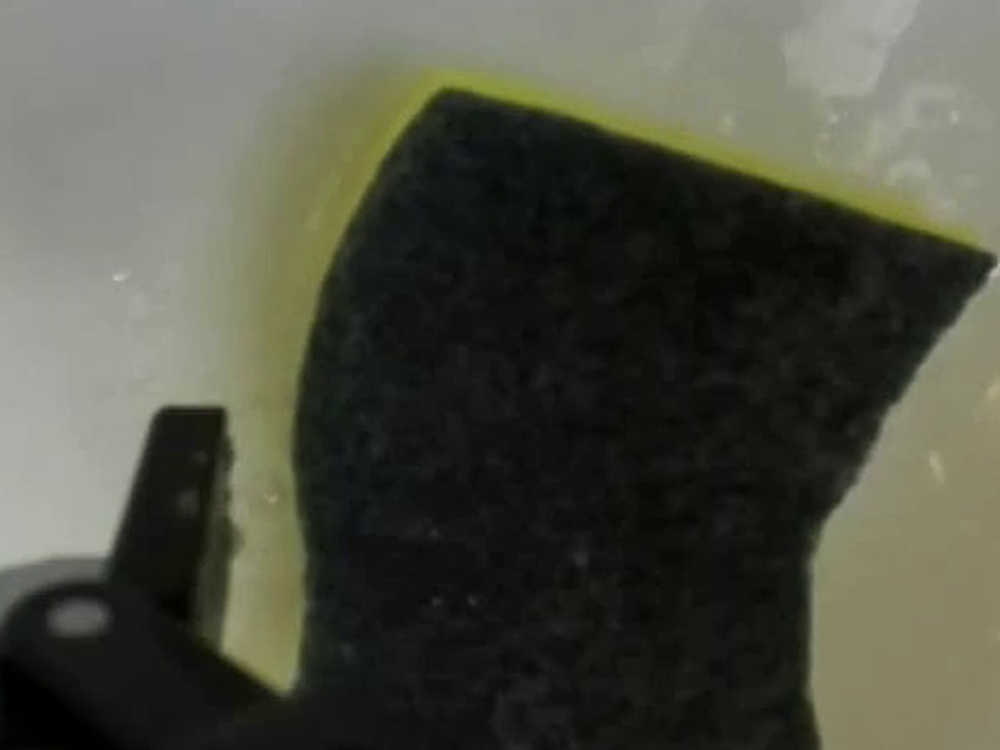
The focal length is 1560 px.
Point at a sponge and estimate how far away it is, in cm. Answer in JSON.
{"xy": [623, 332], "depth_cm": 20.0}
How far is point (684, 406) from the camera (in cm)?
20.3
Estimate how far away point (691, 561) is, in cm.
20.8
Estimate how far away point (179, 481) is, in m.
0.138
